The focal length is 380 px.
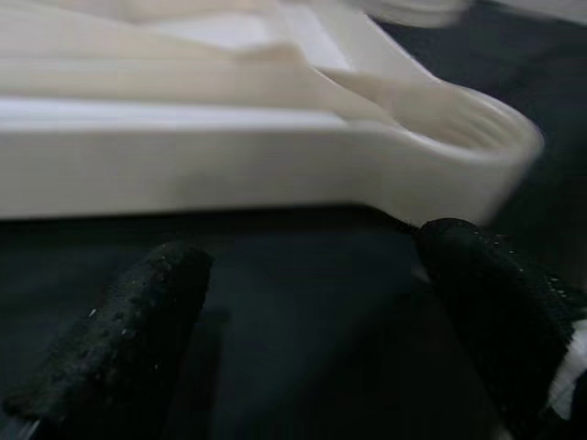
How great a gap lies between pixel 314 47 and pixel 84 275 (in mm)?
203

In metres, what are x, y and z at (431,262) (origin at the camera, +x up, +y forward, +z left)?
(-0.012, 0.098, -0.036)

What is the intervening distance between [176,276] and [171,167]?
58 mm

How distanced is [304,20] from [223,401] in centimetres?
28.0

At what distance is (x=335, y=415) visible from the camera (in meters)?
0.099

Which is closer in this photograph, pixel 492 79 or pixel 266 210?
pixel 266 210

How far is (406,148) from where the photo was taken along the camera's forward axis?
13.0 cm

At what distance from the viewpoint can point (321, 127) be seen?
0.129 metres

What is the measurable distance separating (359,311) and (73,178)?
0.338 feet

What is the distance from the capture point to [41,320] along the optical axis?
11.0cm

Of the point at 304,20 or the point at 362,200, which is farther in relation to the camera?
the point at 304,20

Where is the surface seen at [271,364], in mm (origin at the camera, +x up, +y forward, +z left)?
(-42, 106, 7)

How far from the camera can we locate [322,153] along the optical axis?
0.133 m

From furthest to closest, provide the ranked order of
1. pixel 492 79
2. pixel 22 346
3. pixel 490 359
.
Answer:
pixel 492 79, pixel 22 346, pixel 490 359

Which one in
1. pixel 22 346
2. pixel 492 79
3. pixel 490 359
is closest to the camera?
pixel 490 359

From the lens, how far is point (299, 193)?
142 millimetres

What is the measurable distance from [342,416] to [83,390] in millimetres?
70

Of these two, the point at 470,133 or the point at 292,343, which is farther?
the point at 470,133

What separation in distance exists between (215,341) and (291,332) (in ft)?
0.074

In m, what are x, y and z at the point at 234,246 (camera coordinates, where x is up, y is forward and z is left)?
(-0.010, 0.136, 0.022)

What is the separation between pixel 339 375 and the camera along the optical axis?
0.106 metres

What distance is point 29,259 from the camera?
4.94 inches

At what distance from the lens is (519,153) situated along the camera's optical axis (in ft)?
0.428
